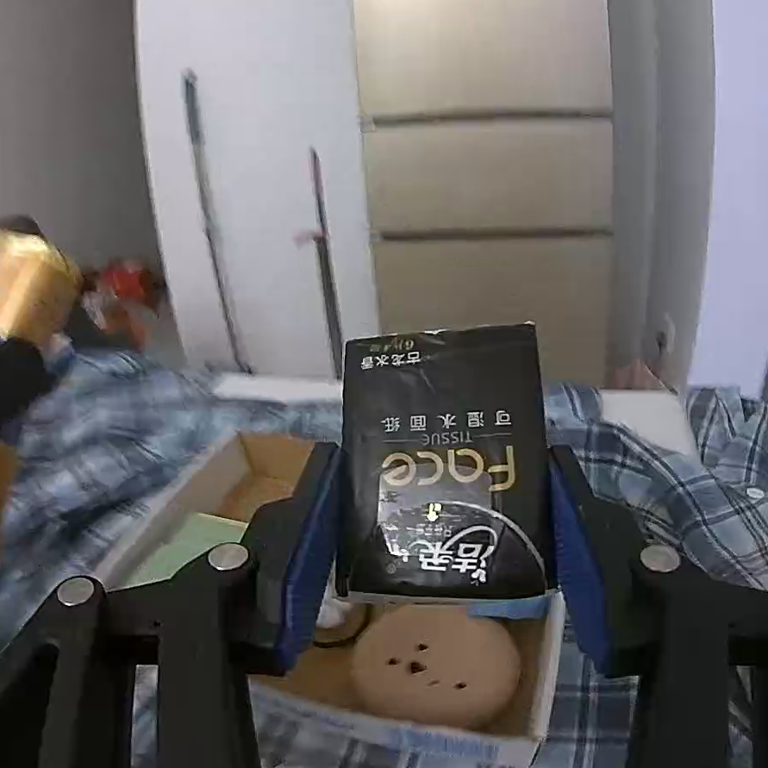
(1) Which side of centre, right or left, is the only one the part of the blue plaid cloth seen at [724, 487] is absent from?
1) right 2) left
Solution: 2
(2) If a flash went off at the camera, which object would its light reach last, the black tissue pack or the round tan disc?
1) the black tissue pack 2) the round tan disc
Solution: 2
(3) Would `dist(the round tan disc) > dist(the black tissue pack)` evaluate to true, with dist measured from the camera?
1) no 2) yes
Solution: 2
